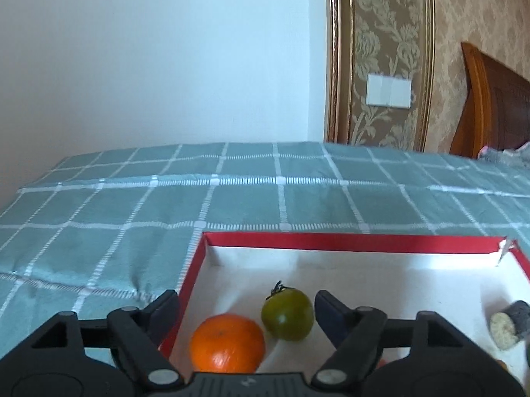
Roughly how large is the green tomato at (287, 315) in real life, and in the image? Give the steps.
Real size: about 3.4 cm
Endpoints: (277, 338), (299, 290)
Size in the image = sqrt((299 - 277)^2 + (338 - 290)^2) = 53 px
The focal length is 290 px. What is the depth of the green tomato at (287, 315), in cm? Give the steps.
Distance from the camera = focal length * real size / size in the image = 290 * 3.4 / 53 = 18.6 cm
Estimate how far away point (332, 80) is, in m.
0.647
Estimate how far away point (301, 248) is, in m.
0.237
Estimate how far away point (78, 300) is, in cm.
21.5
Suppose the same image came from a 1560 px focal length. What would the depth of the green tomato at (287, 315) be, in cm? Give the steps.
Distance from the camera = focal length * real size / size in the image = 1560 * 3.4 / 53 = 100.1 cm
